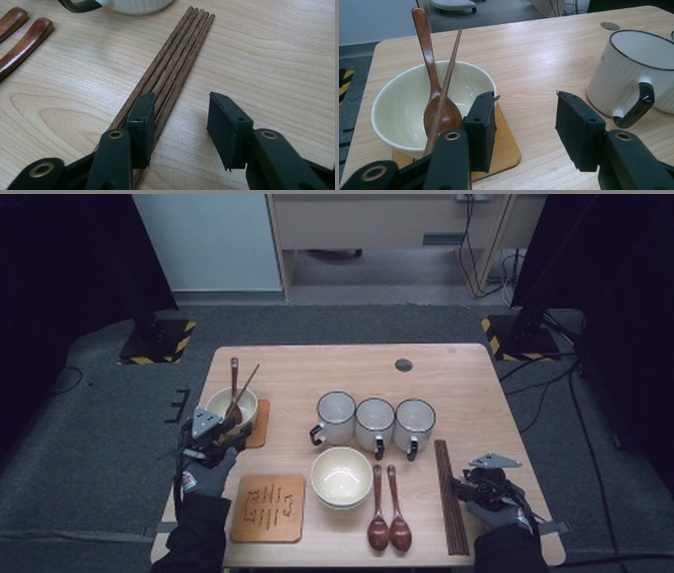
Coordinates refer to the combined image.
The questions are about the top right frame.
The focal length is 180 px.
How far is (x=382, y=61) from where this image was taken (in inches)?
13.04

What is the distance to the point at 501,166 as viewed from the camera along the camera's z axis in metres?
0.202

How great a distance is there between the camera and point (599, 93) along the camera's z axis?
0.248 metres

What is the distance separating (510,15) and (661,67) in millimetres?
1782

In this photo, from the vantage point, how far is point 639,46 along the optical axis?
24.8cm

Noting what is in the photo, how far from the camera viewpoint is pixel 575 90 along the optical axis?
295mm

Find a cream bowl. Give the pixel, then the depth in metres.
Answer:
(406,109), 0.210 metres

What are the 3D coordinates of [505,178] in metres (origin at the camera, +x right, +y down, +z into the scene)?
(-0.001, 0.092, 0.196)

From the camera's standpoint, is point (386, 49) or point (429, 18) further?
point (429, 18)

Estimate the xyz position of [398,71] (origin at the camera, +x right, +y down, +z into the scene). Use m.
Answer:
(-0.190, -0.042, 0.316)

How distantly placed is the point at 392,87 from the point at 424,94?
0.037m

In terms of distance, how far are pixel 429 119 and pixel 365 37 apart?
4.900 ft

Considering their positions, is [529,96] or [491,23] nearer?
[529,96]

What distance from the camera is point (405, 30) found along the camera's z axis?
1.337 meters

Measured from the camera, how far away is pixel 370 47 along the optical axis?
4.361ft

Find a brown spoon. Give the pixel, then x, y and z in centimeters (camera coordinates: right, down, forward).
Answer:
[433,87], at (-8.5, -0.9, 20.8)

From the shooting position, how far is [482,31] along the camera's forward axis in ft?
1.378

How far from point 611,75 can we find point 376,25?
153.4 centimetres

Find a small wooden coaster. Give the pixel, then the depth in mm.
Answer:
(507, 149), 215 mm

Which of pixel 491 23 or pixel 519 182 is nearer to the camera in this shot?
pixel 519 182
